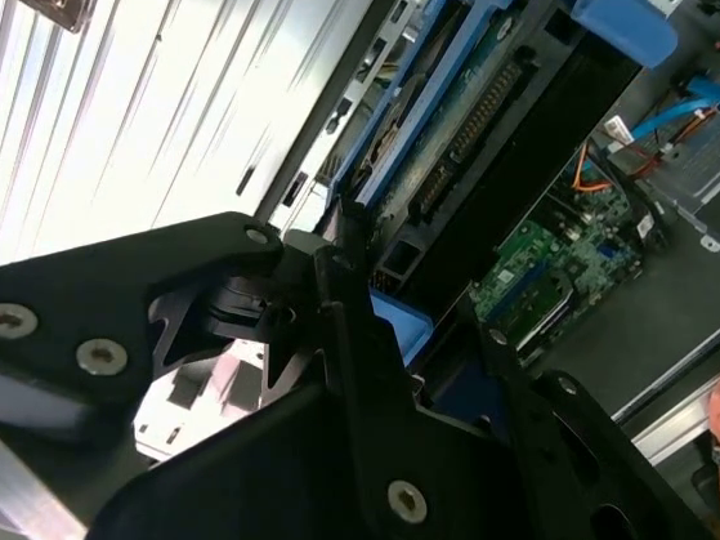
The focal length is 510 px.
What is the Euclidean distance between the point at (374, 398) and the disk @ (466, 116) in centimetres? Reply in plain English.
The distance separating the point at (374, 398) and the disk @ (466, 116) is roughly 6.6 cm.
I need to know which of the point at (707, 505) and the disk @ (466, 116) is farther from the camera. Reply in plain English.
Out of the point at (707, 505) and the disk @ (466, 116), the one further from the camera is the point at (707, 505).
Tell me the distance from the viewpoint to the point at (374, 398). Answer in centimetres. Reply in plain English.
From the lens, the point at (374, 398) is about 7.8 cm away.
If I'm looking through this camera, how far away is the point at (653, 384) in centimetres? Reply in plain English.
The distance between the camera and the point at (653, 384) comes out to 40.2 cm.
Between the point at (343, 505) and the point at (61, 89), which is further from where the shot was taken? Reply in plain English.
Comparing how far the point at (61, 89) and the point at (343, 505) are from the camera, the farther is the point at (61, 89).
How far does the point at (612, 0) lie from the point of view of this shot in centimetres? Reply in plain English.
The distance from the camera to the point at (612, 0) is 9.0 cm.
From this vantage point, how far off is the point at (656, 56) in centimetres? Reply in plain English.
The z-distance from the camera to the point at (656, 56) is 9.4 cm.
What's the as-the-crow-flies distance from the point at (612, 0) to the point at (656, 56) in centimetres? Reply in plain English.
Measured in 3D, the distance from the point at (612, 0) to the point at (656, 56) is 1.3 cm.
